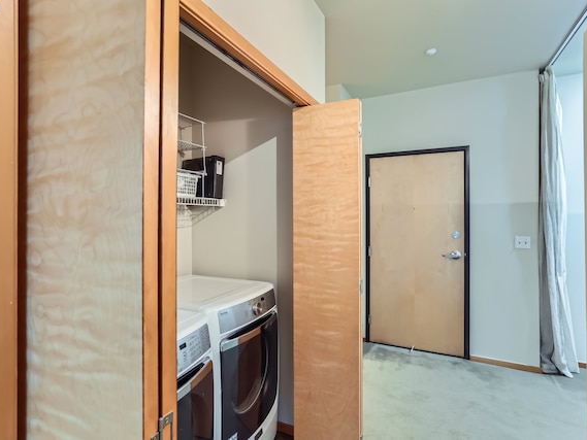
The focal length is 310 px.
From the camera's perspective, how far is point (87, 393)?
24.5 inches

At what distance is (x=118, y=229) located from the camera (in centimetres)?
59

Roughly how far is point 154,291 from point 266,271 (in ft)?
4.70

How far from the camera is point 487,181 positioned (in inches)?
116

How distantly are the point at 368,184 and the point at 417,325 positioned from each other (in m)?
1.52

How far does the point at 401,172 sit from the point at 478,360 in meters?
1.92

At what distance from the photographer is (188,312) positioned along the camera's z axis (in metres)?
1.22

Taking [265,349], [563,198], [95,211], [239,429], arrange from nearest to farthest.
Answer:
[95,211]
[239,429]
[265,349]
[563,198]

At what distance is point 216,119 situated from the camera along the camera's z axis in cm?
211

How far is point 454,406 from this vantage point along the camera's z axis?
2.25m

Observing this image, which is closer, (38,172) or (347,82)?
(38,172)

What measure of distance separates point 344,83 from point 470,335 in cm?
270

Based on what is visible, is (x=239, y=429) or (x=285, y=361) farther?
(x=285, y=361)

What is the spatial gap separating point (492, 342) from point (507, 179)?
1.51 meters

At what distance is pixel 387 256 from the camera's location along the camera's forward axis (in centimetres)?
330

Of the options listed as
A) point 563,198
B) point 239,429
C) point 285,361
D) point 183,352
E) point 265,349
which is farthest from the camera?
point 563,198

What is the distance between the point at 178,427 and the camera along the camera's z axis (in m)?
0.97

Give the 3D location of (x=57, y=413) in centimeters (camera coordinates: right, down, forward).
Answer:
(-52, 42, 66)

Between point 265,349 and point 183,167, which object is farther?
point 183,167

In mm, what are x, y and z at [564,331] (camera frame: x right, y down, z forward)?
(2292, 943, 2702)

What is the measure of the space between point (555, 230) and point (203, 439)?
3.05 metres

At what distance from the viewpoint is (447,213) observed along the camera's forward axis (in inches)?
121

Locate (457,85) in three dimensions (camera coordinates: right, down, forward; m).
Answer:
(1.57, -1.30, 3.04)
